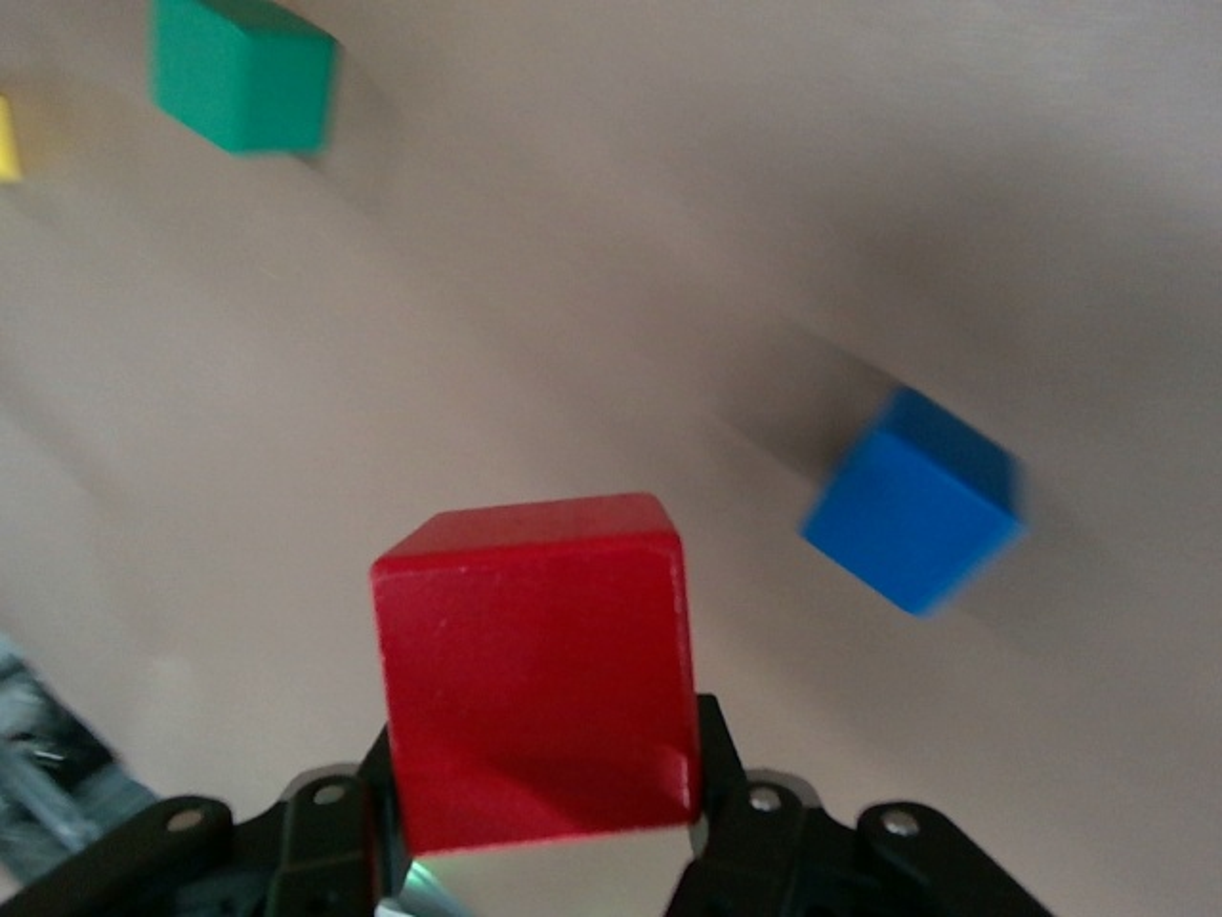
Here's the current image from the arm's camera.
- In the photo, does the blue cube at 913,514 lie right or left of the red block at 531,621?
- right
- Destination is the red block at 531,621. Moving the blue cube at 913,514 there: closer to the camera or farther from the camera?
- closer
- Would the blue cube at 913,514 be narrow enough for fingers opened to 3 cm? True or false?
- false
